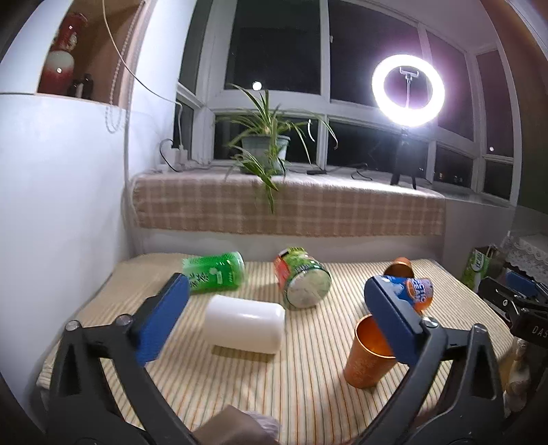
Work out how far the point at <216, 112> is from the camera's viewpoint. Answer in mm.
about 1111 mm
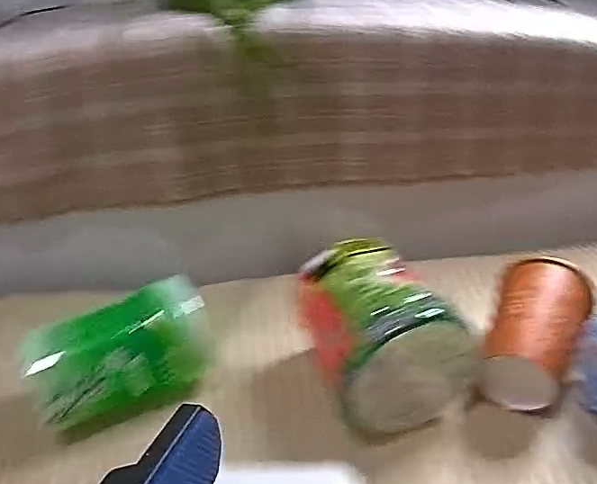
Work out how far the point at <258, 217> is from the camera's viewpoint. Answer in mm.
about 461 mm
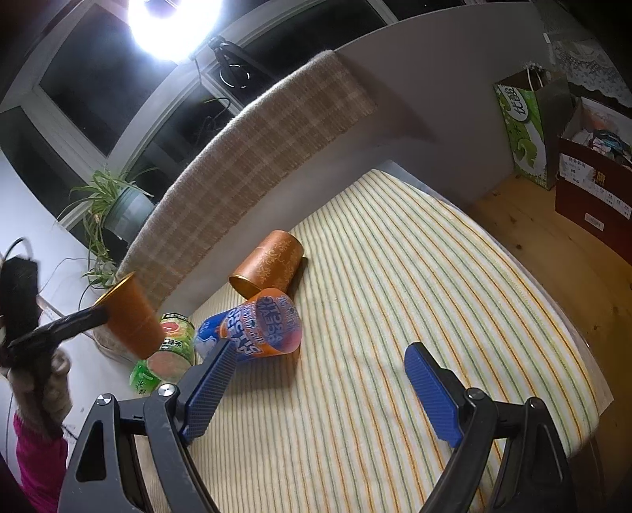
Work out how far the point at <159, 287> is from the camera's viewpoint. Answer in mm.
about 454 mm
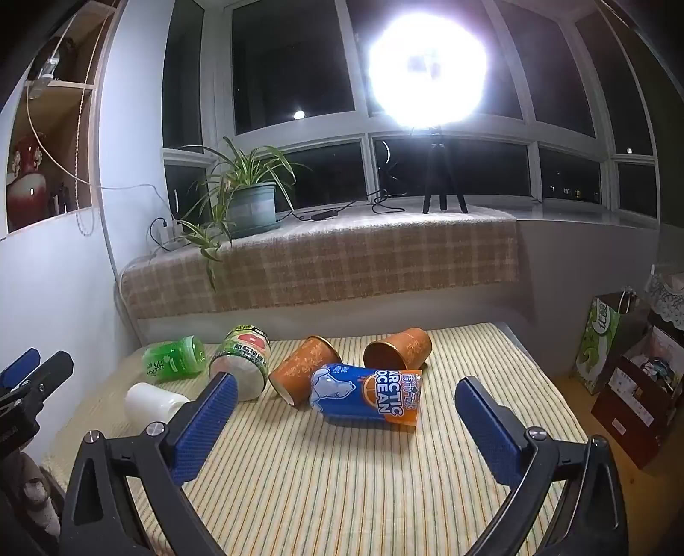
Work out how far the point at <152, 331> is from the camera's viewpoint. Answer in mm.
about 559 mm
